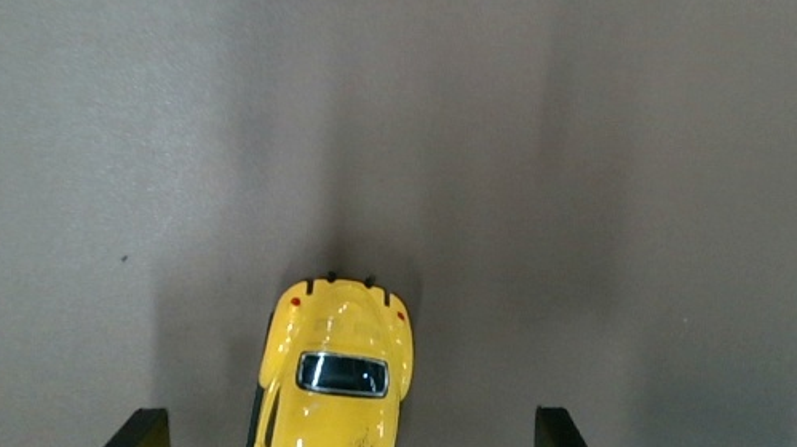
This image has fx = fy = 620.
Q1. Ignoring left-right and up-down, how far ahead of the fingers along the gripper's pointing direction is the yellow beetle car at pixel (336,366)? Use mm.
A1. 7

